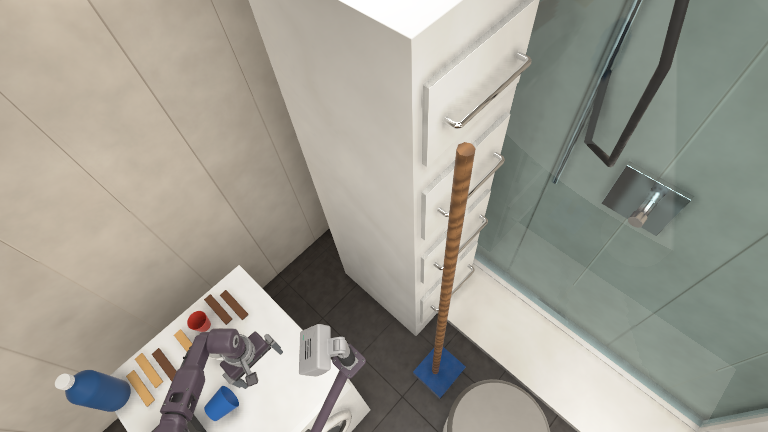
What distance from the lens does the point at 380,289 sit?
2.187m

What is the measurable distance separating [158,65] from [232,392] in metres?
1.058

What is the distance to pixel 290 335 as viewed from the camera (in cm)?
151.5

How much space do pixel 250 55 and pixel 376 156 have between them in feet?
2.364

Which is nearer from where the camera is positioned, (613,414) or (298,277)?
(613,414)

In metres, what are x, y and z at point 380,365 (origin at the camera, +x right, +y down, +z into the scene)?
(-0.018, 0.779, 2.266)

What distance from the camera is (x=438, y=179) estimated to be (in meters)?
1.206

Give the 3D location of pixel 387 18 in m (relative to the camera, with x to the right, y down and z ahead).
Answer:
(0.006, -0.356, 0.784)

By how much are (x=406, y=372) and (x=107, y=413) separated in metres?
1.486

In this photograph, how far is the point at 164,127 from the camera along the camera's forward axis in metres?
1.460

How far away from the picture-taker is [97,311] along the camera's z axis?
5.607 feet

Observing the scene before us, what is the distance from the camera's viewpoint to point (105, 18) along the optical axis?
3.762 ft

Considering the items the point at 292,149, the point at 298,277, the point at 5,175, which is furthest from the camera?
the point at 298,277

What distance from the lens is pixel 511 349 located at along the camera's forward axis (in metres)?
2.225

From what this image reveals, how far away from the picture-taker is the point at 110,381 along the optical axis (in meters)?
1.359

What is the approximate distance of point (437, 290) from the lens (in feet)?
6.492

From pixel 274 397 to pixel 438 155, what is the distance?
94.8 centimetres

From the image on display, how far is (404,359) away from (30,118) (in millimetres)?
1835

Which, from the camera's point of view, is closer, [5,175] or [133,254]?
[5,175]

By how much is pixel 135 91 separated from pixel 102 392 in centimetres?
91.7

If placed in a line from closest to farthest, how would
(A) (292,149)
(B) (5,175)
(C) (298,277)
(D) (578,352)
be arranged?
(B) (5,175)
(A) (292,149)
(D) (578,352)
(C) (298,277)

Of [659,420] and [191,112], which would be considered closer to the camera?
[191,112]

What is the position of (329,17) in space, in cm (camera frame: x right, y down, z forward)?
(-11.1, -40.4, 88.5)
